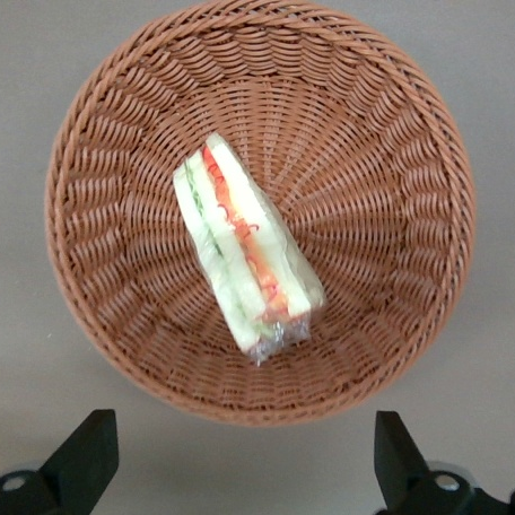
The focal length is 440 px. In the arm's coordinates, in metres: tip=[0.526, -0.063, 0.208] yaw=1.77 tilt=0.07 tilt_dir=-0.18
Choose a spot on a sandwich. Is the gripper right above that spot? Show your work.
Sandwich: at (243, 254)
Going straight down, the gripper lands at: (262, 342)
Gap right in the picture ~ -0.012 m
Gap up in the picture ~ 0.042 m
Picture right, in the arm's axes = (cos(yaw), sin(yaw)) = (cos(1.77), sin(1.77)) = (-0.198, 0.980)
Picture up, in the arm's axes = (-sin(yaw), cos(yaw)) = (-0.980, -0.198)
Move = gap right * picture right + gap up * picture up = -0.012 * (-0.198, 0.980) + 0.042 * (-0.980, -0.198) = (-0.039, -0.020) m
Target = tip + move = (0.526, -0.063) + (-0.039, -0.020) = (0.487, -0.083) m
Distance to move = sqrt((-0.039)**2 + (-0.020)**2) = 0.044 m
Lined up (within 0.02 m)? 0.044 >= 0.02, so no
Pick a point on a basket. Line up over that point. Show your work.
Basket: at (392, 182)
Going straight down, the gripper lands at: (262, 342)
Gap right in the picture ~ 0.092 m
Gap up in the picture ~ 0.080 m
Picture right, in the arm's axes = (cos(yaw), sin(yaw)) = (cos(1.77), sin(1.77)) = (-0.198, 0.980)
Picture up, in the arm's axes = (-sin(yaw), cos(yaw)) = (-0.980, -0.198)
Move = gap right * picture right + gap up * picture up = 0.092 * (-0.198, 0.980) + 0.080 * (-0.980, -0.198) = (-0.097, 0.074) m
Target = tip + move = (0.526, -0.063) + (-0.097, 0.074) = (0.429, 0.011) m
Distance to move = sqrt((-0.097)**2 + 0.074**2) = 0.122 m
Lined up before the move (within 0.02 m)? 0.122 >= 0.02, so no
